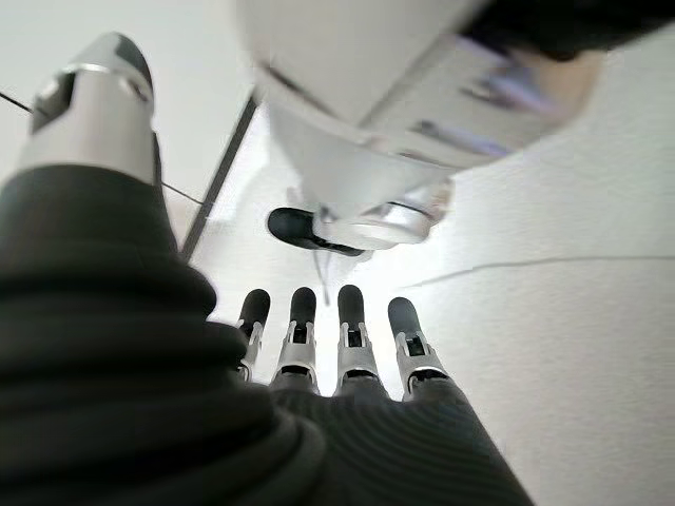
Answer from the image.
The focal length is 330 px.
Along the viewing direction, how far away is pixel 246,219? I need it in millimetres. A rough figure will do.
612
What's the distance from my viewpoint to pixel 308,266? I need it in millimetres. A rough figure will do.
598
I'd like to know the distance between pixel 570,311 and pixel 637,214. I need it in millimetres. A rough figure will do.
230
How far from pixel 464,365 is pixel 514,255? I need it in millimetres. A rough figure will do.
218
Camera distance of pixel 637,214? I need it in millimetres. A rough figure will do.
633
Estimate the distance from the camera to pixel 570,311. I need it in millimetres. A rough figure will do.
606
